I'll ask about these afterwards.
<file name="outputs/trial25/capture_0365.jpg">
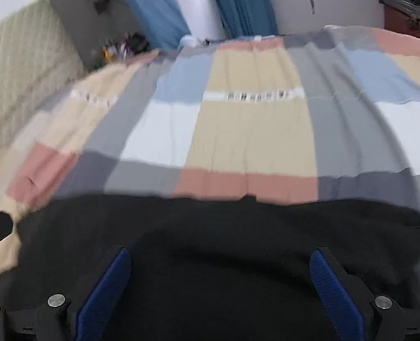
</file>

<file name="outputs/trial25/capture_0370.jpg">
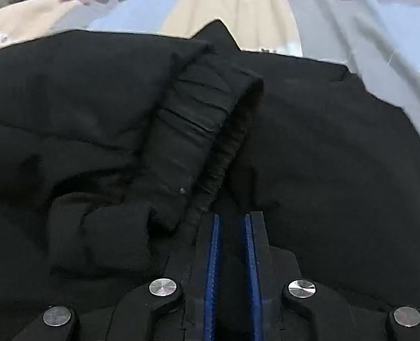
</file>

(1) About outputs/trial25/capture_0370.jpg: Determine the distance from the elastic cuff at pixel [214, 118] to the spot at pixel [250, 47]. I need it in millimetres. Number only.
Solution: 332
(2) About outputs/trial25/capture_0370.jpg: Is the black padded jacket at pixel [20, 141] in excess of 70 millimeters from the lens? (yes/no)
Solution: Yes
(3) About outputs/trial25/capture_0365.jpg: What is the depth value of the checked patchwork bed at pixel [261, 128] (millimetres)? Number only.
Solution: 422
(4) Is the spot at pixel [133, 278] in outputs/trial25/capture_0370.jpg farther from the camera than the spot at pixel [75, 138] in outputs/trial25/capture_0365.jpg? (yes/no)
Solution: No
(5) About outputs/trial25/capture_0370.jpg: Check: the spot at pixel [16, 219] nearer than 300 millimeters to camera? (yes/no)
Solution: Yes
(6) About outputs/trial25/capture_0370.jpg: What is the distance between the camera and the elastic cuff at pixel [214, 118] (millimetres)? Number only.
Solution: 141
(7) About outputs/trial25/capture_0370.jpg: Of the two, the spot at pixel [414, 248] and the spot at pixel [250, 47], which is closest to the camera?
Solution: spot at pixel [414, 248]
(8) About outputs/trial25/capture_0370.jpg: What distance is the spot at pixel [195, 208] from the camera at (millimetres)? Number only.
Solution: 136
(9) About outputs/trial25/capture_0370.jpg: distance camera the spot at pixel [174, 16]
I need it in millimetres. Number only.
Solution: 549
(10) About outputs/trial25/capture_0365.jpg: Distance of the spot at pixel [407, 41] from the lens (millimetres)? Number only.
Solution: 465
